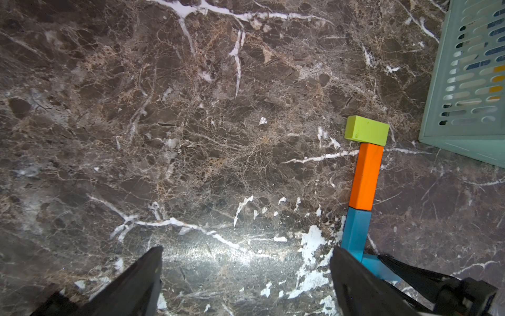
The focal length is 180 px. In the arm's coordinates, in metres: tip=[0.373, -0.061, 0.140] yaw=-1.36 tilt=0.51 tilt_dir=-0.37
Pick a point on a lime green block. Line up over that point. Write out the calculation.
Lime green block: pixel (367, 134)
Spot straight below the gripper: (217, 197)
Gap right in the image ~ 0.207 m
Gap up in the image ~ 0.072 m
Image right, in the arm's axes = (cos(yaw), sin(yaw)) = (cos(-1.36), sin(-1.36)) = (0.209, -0.978)
Image up, in the arm's axes = (-sin(yaw), cos(yaw)) = (0.978, 0.209)
Move = gap right * image right + gap up * image up = 0.207 * (0.209, -0.978) + 0.072 * (0.978, 0.209) = (0.114, -0.187) m
New position = tip + move = (0.373, -0.061) + (0.114, -0.187) = (0.487, -0.248) m
Distance to move = sqrt(0.114**2 + (-0.187)**2) = 0.219 m
Lined up before moving (within 0.02 m)? 0.219 >= 0.02, so no
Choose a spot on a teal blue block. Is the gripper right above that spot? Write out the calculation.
Teal blue block: pixel (356, 231)
Spot straight below the gripper: (217, 197)
Gap right in the image ~ 0.197 m
Gap up in the image ~ -0.059 m
Image right, in the arm's axes = (cos(yaw), sin(yaw)) = (cos(-1.36), sin(-1.36)) = (0.209, -0.978)
Image up, in the arm's axes = (-sin(yaw), cos(yaw)) = (0.978, 0.209)
Move = gap right * image right + gap up * image up = 0.197 * (0.209, -0.978) + (-0.059) * (0.978, 0.209) = (-0.017, -0.205) m
New position = tip + move = (0.373, -0.061) + (-0.017, -0.205) = (0.356, -0.266) m
Distance to move = sqrt((-0.017)**2 + (-0.205)**2) = 0.206 m
Lined up (within 0.02 m)? 0.206 >= 0.02, so no
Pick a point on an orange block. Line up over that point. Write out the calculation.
Orange block: pixel (366, 177)
Spot straight below the gripper: (217, 197)
Gap right in the image ~ 0.209 m
Gap up in the image ~ 0.016 m
Image right, in the arm's axes = (cos(yaw), sin(yaw)) = (cos(-1.36), sin(-1.36)) = (0.209, -0.978)
Image up, in the arm's axes = (-sin(yaw), cos(yaw)) = (0.978, 0.209)
Move = gap right * image right + gap up * image up = 0.209 * (0.209, -0.978) + 0.016 * (0.978, 0.209) = (0.059, -0.201) m
New position = tip + move = (0.373, -0.061) + (0.059, -0.201) = (0.432, -0.262) m
Distance to move = sqrt(0.059**2 + (-0.201)**2) = 0.209 m
Lined up before moving (within 0.02 m)? 0.209 >= 0.02, so no
